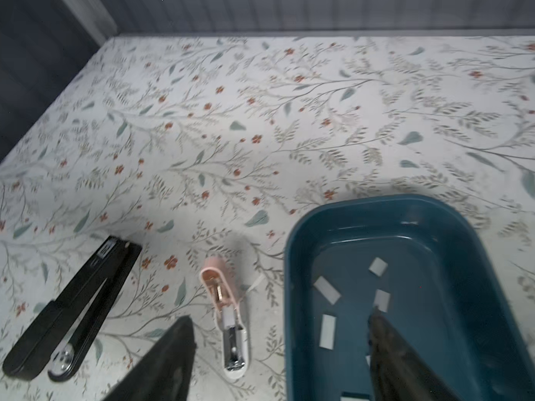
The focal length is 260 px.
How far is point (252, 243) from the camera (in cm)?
31.9
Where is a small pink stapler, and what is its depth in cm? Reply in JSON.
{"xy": [226, 309], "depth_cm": 26.8}
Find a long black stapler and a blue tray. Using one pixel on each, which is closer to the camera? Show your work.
Long black stapler: pixel (74, 305), depth ≈ 28.3 cm
Blue tray: pixel (298, 278), depth ≈ 25.0 cm
Depths: 25.0 < 28.3
Closer to the camera: blue tray
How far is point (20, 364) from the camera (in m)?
0.244
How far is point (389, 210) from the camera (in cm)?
25.4
